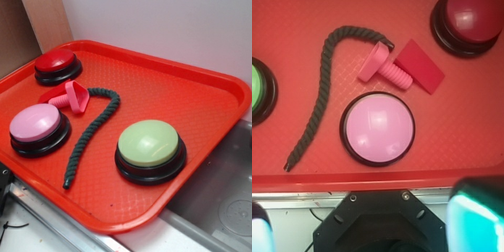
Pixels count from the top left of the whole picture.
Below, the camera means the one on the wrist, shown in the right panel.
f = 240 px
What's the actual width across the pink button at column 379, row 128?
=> 0.079 m
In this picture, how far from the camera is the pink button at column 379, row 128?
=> 0.252 m
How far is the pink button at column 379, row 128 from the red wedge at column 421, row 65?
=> 0.094 m
